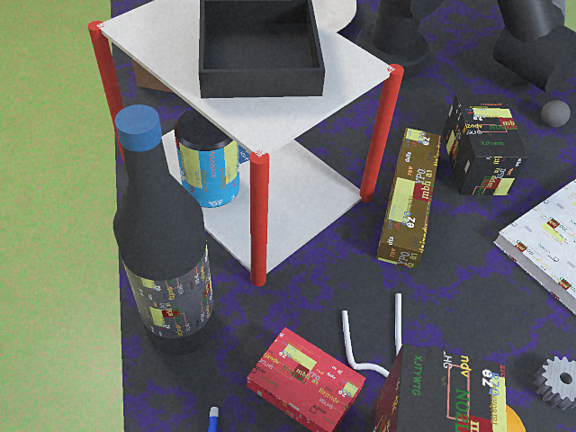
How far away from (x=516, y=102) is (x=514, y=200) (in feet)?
0.68

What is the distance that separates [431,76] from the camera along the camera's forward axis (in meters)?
0.93

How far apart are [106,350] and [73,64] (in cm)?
114.7

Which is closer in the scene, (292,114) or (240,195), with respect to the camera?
(292,114)

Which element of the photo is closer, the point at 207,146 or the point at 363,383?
the point at 363,383

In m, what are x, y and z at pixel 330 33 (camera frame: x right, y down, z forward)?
(0.047, -0.201, 0.634)

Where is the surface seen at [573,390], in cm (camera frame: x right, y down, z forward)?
(29.0, 17.7, 58.4)

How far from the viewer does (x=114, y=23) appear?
0.63 metres

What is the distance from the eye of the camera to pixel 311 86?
558mm

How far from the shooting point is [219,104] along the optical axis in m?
0.55

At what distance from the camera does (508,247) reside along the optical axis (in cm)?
70.9

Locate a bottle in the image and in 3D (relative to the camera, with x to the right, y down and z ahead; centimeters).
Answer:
(162,240), at (-10.1, 2.0, 46.1)

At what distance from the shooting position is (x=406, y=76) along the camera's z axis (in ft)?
2.98

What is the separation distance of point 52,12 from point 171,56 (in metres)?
1.95

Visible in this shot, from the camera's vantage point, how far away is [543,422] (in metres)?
0.59

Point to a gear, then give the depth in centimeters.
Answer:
(557, 382), 58.8 centimeters

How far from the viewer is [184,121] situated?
0.67m

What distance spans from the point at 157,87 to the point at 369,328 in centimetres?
48.7
